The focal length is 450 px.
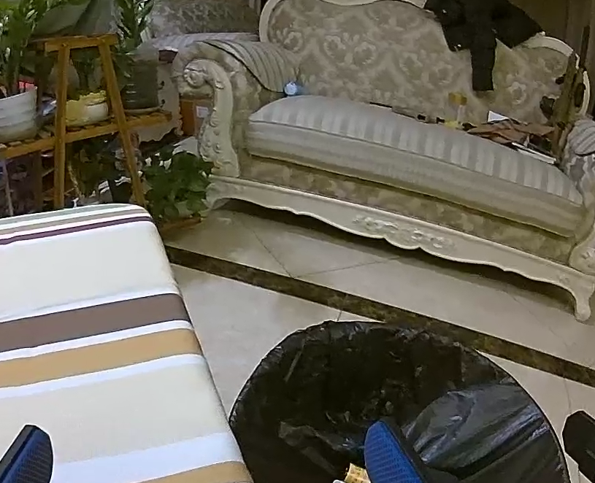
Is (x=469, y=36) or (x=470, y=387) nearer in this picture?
(x=470, y=387)

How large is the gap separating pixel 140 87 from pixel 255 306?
762 millimetres

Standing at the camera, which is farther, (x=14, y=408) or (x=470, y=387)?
(x=470, y=387)

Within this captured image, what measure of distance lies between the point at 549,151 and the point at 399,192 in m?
0.653

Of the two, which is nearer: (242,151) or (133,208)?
(133,208)

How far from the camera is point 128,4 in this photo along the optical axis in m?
1.143

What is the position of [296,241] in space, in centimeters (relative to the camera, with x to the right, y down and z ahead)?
(-0.5, 0.1, 168.8)

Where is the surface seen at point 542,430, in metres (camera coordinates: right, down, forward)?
(0.212, 0.142, 0.309)

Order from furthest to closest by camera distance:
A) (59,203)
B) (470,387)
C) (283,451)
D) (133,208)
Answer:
(59,203)
(133,208)
(470,387)
(283,451)

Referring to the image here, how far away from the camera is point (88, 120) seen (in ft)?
3.814

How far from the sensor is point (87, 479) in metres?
0.160

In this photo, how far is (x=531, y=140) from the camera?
1.521 m

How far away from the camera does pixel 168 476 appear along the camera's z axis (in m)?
0.170

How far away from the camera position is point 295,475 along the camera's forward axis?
32.0 centimetres

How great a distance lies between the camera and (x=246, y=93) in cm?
156.9

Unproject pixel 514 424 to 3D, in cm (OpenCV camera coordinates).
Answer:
(19.2, 14.4, 32.8)

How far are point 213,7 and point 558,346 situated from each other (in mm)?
3367

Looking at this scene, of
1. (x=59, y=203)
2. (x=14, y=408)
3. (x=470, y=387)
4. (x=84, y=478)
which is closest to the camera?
(x=84, y=478)

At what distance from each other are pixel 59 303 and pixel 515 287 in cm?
169.8

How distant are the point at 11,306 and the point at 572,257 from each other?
1.688m

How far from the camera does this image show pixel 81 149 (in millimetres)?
1219

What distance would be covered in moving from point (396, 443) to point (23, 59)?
55.88 inches

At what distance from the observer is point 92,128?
1.160 metres
